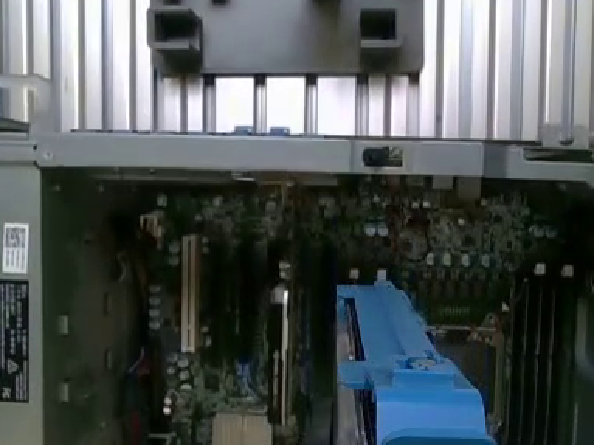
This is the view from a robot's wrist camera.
How much distance separates the camera from point x=287, y=194?
A: 25.5 inches
B: 18.1 inches

B

closer one? point x=222, y=267 / point x=476, y=419
A: point x=476, y=419
B: point x=222, y=267

A

From this vantage point, how far off is point x=58, y=310?
A: 7.1 inches
B: 13.5 inches
C: 25.7 inches

B

In this picture, how far from the camera is point x=155, y=160?
A: 12.2 inches
B: 26.2 inches

A

I need the actual distance from point x=476, y=419 to point x=222, y=267, not the on-screen one.
A: 22.5 inches
B: 14.5 inches

B

In this image, which is closer: point x=78, y=234 or point x=591, y=222?
A: point x=591, y=222
B: point x=78, y=234

B

